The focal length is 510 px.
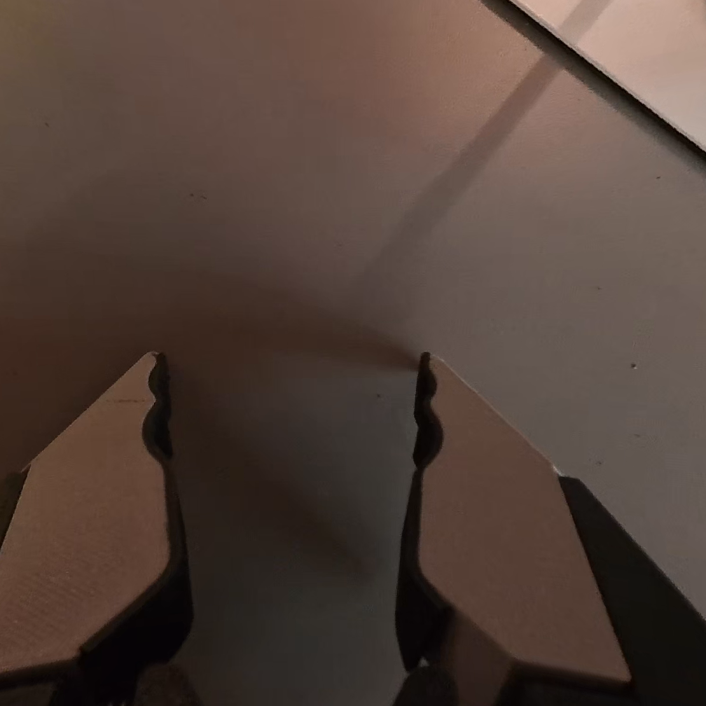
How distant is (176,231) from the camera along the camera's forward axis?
0.162 m

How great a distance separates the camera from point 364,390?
0.154 meters

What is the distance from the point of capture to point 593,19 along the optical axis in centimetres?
20.6

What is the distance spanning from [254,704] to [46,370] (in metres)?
0.110

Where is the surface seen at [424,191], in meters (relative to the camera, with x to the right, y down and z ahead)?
(0.022, -0.052, 0.179)

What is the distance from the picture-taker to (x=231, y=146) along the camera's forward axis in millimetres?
175

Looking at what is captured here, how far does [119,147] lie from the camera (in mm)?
169

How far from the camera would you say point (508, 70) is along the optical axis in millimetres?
199

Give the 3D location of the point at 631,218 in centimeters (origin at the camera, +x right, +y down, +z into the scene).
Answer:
(8.9, -4.2, 18.5)

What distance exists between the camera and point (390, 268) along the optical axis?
16.8 centimetres

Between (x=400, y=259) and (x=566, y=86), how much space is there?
91 mm

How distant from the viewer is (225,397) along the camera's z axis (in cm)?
14.7

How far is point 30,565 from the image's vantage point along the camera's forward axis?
0.065 m

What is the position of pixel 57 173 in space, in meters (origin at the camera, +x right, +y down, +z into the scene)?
(-0.097, -0.058, 0.163)

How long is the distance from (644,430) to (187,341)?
13.9cm
